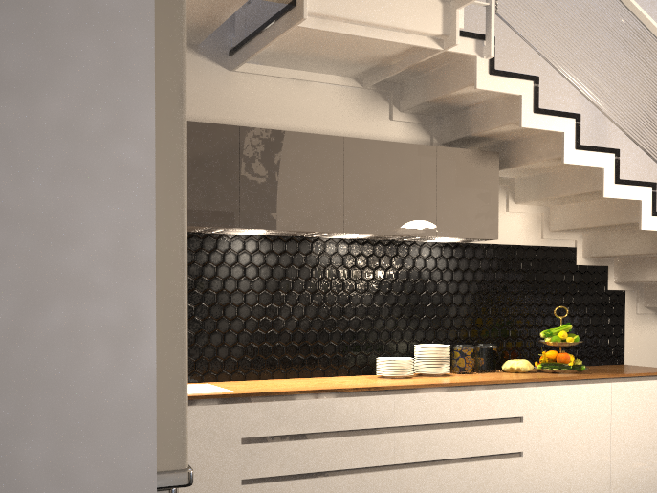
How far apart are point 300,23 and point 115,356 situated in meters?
3.69

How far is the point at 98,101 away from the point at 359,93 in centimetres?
478

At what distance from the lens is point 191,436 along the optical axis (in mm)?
3993

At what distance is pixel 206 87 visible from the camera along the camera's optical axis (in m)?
4.77

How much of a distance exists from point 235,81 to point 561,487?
3034 millimetres

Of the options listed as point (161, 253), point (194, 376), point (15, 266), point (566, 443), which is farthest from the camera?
point (566, 443)

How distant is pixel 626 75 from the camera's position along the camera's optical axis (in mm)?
4844

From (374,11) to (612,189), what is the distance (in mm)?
1746

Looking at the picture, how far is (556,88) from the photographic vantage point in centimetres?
584

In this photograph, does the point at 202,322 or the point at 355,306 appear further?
the point at 355,306

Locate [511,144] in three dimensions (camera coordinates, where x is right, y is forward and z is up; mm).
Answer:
(1113, 5205, 619)

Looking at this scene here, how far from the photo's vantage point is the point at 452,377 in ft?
16.2

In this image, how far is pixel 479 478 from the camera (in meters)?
4.68

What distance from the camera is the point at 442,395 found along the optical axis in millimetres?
4604

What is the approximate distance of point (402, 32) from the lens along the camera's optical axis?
427 centimetres

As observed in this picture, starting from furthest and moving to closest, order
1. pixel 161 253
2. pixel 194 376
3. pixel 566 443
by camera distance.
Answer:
pixel 566 443, pixel 194 376, pixel 161 253

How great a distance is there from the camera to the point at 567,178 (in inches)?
203

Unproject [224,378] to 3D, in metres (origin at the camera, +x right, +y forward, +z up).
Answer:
(-0.58, 4.69, -0.74)

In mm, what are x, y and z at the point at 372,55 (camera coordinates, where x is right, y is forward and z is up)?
(239, 4669, 1022)

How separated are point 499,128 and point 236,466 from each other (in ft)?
7.84

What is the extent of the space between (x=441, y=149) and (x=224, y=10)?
4.95ft

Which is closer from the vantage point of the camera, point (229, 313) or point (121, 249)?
point (121, 249)

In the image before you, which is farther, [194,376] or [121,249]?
[194,376]
